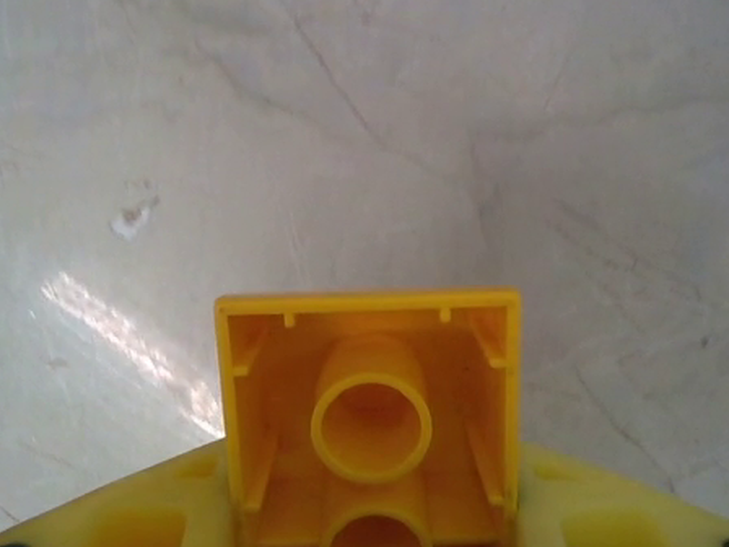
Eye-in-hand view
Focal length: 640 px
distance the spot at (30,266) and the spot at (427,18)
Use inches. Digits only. 3.9
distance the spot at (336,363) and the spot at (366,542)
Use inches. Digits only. 0.9
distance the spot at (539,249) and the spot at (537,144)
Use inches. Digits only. 0.8
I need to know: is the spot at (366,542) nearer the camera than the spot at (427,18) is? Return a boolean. true
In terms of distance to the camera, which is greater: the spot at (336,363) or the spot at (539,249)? spot at (539,249)
